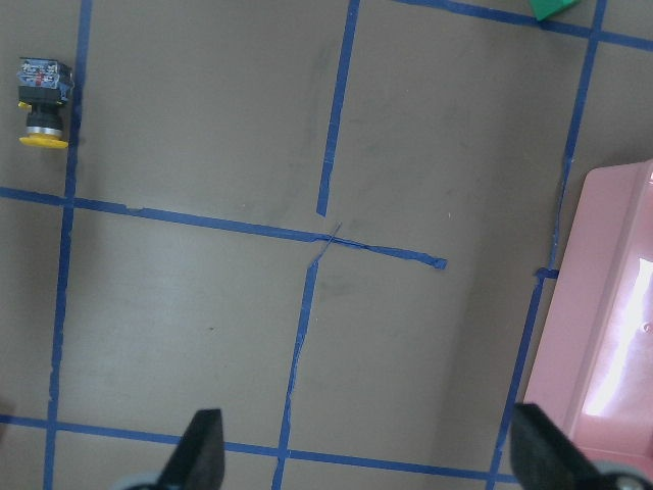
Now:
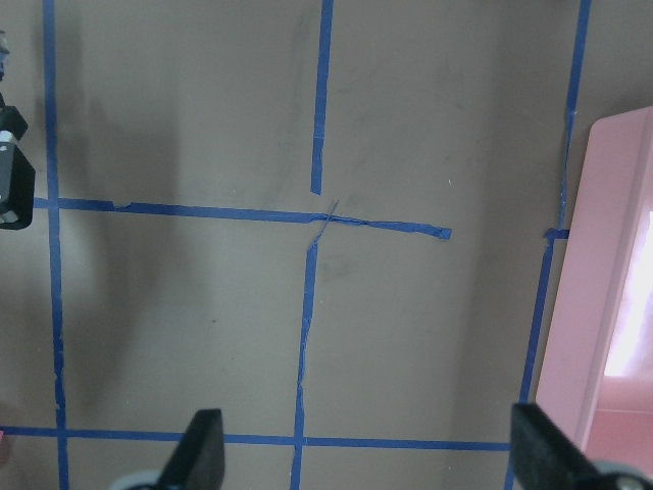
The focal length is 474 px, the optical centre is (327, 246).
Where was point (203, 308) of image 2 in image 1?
[202, 315]
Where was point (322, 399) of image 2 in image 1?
[309, 414]
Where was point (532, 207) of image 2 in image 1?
[525, 246]
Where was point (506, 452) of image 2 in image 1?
[484, 481]
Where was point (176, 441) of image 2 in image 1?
[162, 443]
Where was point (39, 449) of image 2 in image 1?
[27, 440]
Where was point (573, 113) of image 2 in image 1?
[571, 161]
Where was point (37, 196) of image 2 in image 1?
[54, 194]
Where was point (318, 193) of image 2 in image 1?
[323, 214]
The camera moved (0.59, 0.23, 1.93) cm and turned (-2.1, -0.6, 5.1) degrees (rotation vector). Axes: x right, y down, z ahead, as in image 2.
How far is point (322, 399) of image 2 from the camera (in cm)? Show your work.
In image 1: (309, 414)
Lens distortion: small
Without the rotation = (309, 414) rotated by (2.1, 0.6, -5.1) degrees = (328, 395)
Parallax in x = 328 − 322 = 6 px, too small to triangulate
Estimated depth ≈ 48.9 cm
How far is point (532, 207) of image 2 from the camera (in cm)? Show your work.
In image 1: (525, 246)
Lens distortion: small
Without the rotation = (525, 246) rotated by (2.1, 0.6, -5.1) degrees = (530, 211)
Parallax in y = 211 − 207 = 4 px, too small to triangulate
Estimated depth ≈ 46.1 cm
